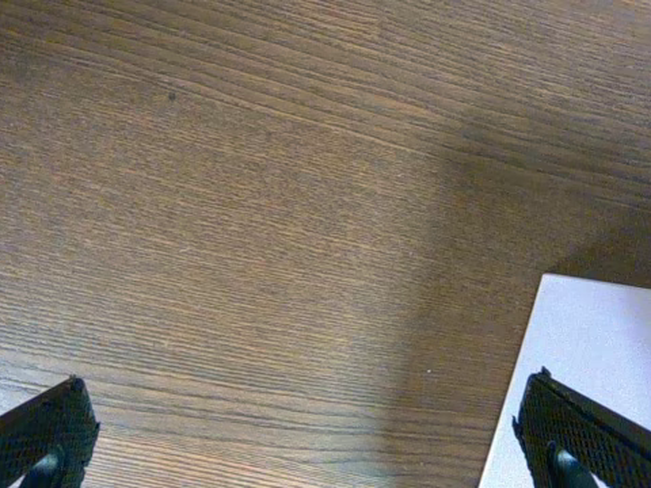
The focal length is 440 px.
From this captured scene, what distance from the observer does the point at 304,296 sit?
0.738 feet

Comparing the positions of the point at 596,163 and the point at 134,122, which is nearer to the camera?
the point at 134,122

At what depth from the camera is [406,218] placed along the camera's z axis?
0.229 m

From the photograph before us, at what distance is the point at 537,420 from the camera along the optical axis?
0.295ft

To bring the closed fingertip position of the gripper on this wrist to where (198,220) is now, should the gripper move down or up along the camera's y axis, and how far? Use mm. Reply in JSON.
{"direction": "up", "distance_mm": 46}

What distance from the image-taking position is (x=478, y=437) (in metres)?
0.236

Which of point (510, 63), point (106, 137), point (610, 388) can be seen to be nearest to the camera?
point (610, 388)

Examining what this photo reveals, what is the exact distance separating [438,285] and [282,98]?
12.5cm

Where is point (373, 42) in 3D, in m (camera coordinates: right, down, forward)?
(0.024, -0.103, 0.225)

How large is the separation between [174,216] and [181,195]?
0.011m

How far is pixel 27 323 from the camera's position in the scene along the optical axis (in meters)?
0.211

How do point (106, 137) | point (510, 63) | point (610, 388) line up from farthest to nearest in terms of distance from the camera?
1. point (510, 63)
2. point (106, 137)
3. point (610, 388)

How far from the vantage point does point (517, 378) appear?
23.3 centimetres

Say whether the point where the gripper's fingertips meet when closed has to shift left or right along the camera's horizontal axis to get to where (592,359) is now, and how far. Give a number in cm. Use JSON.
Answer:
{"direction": "right", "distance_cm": 11.6}

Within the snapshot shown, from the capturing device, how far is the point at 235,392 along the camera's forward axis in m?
0.222

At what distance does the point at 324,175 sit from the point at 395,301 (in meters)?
0.074

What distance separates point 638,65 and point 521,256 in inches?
4.78

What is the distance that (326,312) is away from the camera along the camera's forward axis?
0.226m

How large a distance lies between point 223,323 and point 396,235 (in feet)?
0.326

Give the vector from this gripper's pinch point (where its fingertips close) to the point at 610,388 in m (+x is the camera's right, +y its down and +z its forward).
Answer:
(0.115, 0.022, 0.078)

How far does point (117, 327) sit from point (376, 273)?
13.3 centimetres

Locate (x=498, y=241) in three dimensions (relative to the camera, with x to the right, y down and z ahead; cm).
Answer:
(9.1, -0.1, 23.5)

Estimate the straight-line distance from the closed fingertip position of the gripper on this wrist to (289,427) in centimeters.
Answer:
14.5

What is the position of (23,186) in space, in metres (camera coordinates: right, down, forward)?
(-0.148, -0.028, 0.209)

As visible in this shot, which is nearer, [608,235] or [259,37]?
[259,37]

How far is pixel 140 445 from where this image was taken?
0.715 feet
